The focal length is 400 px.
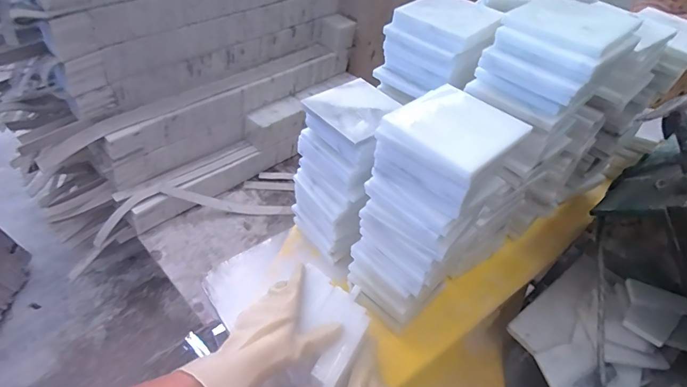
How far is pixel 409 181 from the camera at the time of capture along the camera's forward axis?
0.388 metres

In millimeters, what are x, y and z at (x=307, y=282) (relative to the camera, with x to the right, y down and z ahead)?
(-45, 112, 501)

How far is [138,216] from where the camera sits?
1284mm

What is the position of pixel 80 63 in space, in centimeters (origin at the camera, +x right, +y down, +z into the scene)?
(-73.3, -36.2, 110.7)

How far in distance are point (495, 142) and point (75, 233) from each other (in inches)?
57.03

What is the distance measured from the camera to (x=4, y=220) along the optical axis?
1685mm

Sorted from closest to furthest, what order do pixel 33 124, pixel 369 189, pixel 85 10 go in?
pixel 369 189 → pixel 85 10 → pixel 33 124

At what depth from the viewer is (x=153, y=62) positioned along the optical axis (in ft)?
4.096

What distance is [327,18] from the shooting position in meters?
1.645

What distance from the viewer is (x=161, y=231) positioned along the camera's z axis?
1316 mm

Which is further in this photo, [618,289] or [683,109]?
[618,289]

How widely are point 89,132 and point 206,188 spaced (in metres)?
0.391

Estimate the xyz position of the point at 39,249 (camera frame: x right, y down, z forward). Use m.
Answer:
(-1.224, 0.224, 1.596)

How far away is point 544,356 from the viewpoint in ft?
2.063

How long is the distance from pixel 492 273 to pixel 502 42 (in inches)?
15.37

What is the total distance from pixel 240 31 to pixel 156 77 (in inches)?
13.45

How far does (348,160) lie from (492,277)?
1.132 ft

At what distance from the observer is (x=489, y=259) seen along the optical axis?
0.675 meters

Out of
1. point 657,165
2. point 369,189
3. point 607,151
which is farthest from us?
point 607,151

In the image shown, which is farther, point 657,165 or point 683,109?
point 657,165

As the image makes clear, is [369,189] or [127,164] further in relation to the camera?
[127,164]

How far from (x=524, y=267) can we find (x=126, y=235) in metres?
1.209

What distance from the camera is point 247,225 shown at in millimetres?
1390
